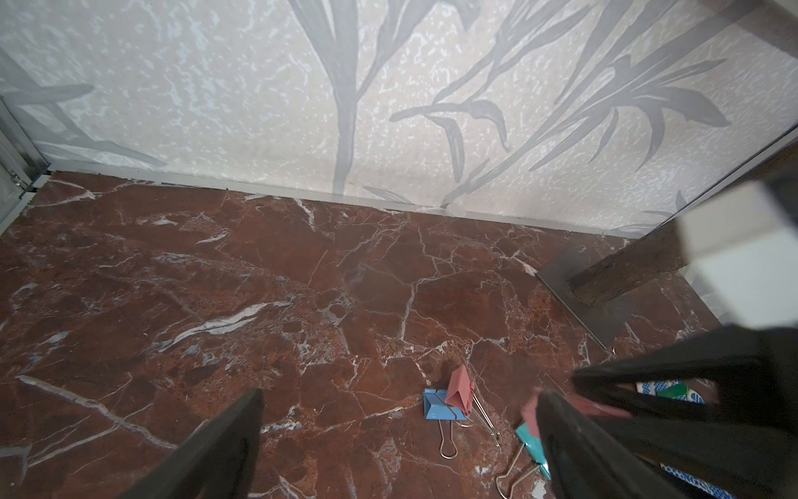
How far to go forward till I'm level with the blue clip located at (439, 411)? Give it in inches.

The remaining forward travel before the fingers are even with the blue clip located at (439, 411) is 5.1in.

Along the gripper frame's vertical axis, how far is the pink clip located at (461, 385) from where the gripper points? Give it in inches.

For the arm to point straight at the pink clip located at (461, 385), its up/down shift in the end effector's frame is 6.6in down.

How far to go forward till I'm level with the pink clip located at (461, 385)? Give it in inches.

The remaining forward travel before the fingers are even with the pink clip located at (461, 385) is 5.6in.

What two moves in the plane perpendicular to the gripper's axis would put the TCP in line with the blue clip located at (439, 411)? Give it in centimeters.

To center the blue clip located at (439, 411) on the tool axis, the gripper moves 4.4cm to the right and 19.1cm down.

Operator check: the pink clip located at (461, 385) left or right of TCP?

To center on the pink clip located at (461, 385), the arm must translate right.

